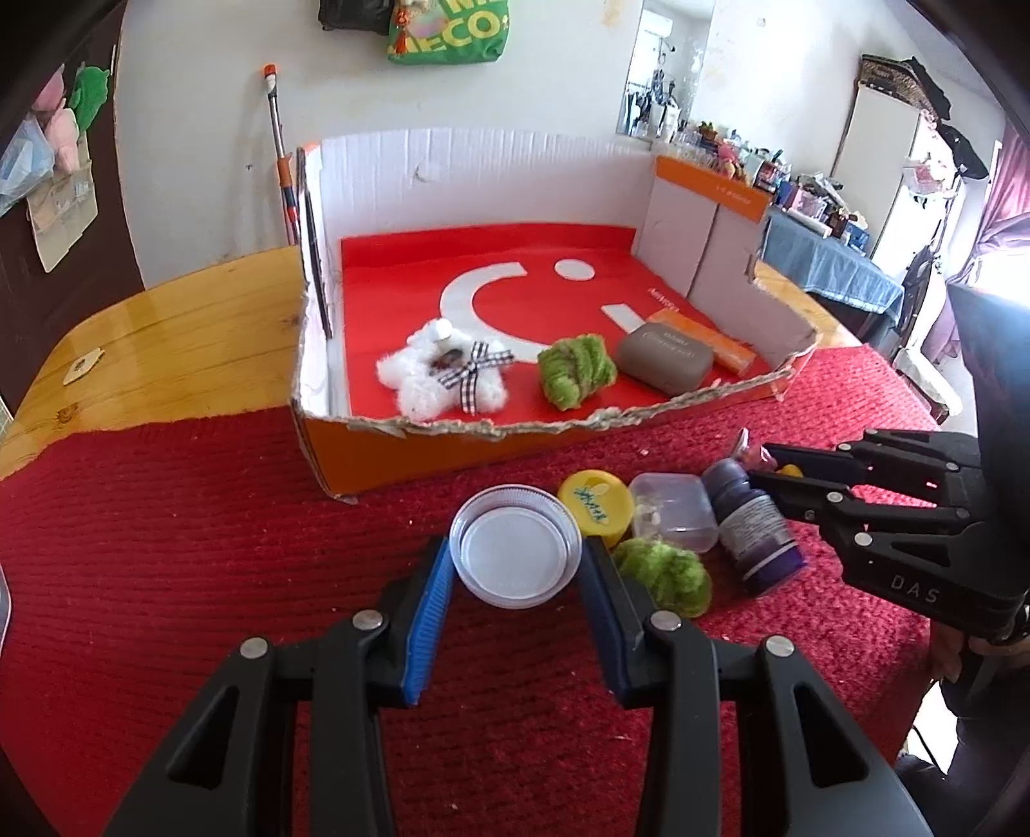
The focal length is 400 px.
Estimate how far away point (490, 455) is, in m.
0.145
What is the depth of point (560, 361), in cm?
16.9
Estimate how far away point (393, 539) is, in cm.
13.3
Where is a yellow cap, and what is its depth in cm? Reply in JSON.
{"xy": [599, 501], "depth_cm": 14.1}
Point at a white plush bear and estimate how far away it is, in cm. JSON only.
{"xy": [409, 370], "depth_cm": 16.6}
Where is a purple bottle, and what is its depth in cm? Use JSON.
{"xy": [756, 536], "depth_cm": 12.7}
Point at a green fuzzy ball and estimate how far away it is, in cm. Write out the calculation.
Position in the image: (577, 367)
Edges: (561, 340), (587, 396)
Span in pixels = sqrt((587 - 561)^2 + (396 - 340)^2) = 62 px
Real span ≈ 2.8 cm
Distance = focal length * real span / span in pixels = 400 * 2.8 / 62 = 18.1 cm
